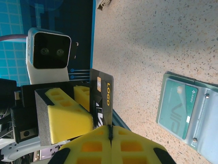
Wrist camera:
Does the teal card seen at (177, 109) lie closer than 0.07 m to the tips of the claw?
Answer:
Nope.
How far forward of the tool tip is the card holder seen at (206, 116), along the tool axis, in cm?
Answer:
7 cm along the approach axis.
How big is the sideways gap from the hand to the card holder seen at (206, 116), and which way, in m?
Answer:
Should be 0.13 m to the right.
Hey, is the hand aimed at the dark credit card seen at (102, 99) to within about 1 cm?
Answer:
Nope.
